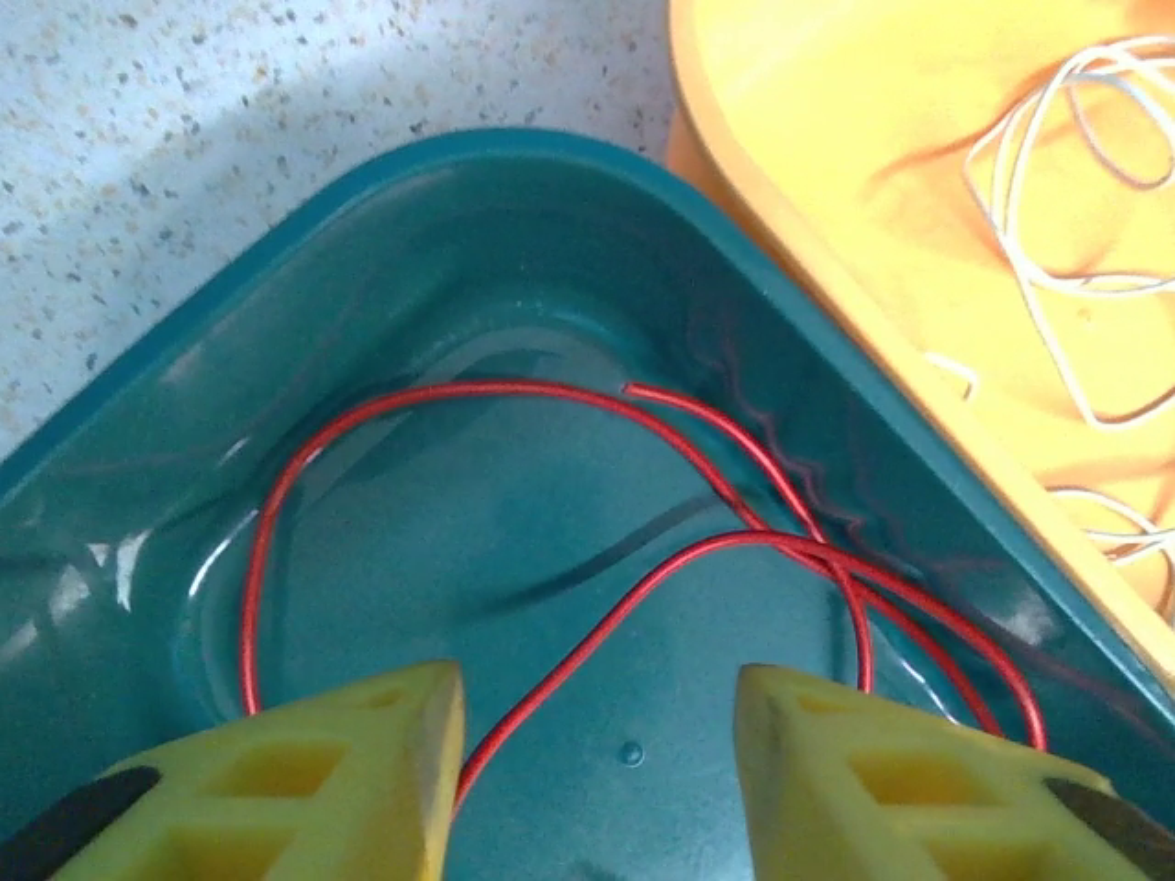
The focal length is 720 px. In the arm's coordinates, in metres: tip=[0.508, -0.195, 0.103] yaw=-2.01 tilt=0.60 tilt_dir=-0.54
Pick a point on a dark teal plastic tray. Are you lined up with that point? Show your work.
Dark teal plastic tray: pixel (463, 531)
Going straight down, the gripper lands at: (576, 620)
Error right in the image ≈ -0.028 m
Error up in the image ≈ 0.021 m
Image right, in the arm's axes = (cos(yaw), sin(yaw)) = (cos(-2.01), sin(-2.01)) = (-0.425, -0.905)
Image up, in the arm's axes = (-sin(yaw), cos(yaw)) = (0.905, -0.425)
Move = error right * image right + error up * image up = -0.028 * (-0.425, -0.905) + 0.021 * (0.905, -0.425) = (0.031, 0.016) m
New position = tip + move = (0.508, -0.195) + (0.031, 0.016) = (0.539, -0.179) m
Distance to move = sqrt(0.031^2 + 0.016^2) = 0.035 m
Lined up (within 0.02 m)? 0.035 >= 0.02, so no
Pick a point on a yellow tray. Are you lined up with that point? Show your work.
Yellow tray: pixel (830, 118)
Going straight down, the gripper lands at: (576, 620)
Error right in the image ≈ 0.065 m
Error up in the image ≈ 0.128 m
Image right, in the arm's axes = (cos(yaw), sin(yaw)) = (cos(-2.01), sin(-2.01)) = (-0.425, -0.905)
Image up, in the arm's axes = (-sin(yaw), cos(yaw)) = (0.905, -0.425)
Move = error right * image right + error up * image up = 0.065 * (-0.425, -0.905) + 0.128 * (0.905, -0.425) = (0.088, -0.113) m
New position = tip + move = (0.508, -0.195) + (0.088, -0.113) = (0.596, -0.308) m
Distance to move = sqrt(0.088^2 + (-0.113)^2) = 0.143 m
Lined up (within 0.02 m)? 0.143 >= 0.02, so no
